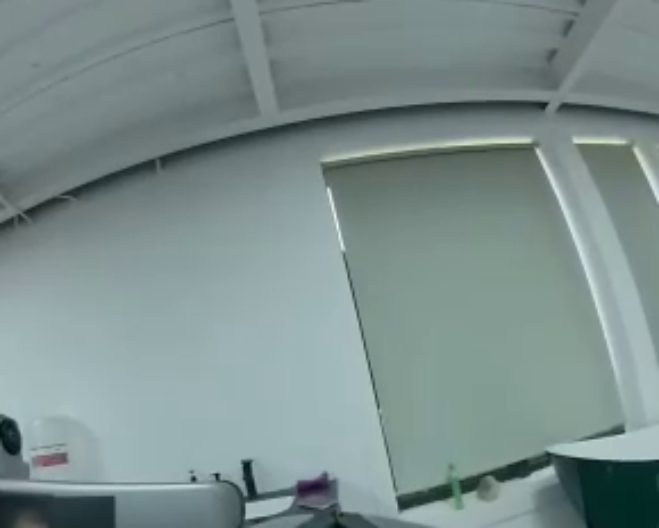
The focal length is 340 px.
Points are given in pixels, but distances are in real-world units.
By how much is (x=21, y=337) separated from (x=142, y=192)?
1195 mm

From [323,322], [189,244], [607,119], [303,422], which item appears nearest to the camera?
[303,422]

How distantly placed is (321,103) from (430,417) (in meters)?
1.876

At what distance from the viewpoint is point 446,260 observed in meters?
2.012

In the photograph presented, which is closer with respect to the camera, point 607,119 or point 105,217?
point 105,217

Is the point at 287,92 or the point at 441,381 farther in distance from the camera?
the point at 287,92

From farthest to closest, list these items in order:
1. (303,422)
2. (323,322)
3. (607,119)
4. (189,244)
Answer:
(607,119) → (189,244) → (323,322) → (303,422)

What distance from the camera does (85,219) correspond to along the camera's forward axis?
79.41 inches

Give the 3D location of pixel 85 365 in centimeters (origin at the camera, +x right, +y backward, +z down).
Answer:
(-138.5, -164.0, 49.8)

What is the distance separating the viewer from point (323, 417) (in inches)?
59.72

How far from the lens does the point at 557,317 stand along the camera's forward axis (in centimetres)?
187.2

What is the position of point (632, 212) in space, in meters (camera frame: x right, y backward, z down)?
(2.247, -2.136, -0.516)

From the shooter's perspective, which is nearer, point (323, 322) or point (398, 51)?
point (323, 322)

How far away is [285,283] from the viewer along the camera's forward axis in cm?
179.6

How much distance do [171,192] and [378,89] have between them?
136.4cm

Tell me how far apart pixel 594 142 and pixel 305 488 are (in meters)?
3.151

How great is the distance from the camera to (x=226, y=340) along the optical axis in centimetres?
167.9

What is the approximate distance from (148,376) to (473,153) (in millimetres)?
2463

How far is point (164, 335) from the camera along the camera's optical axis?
1695 mm

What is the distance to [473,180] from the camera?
2232 mm

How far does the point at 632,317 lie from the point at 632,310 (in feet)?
0.149

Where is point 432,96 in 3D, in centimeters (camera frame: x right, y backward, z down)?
(61.9, -207.6, -105.0)

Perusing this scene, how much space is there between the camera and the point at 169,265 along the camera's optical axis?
185.5 centimetres
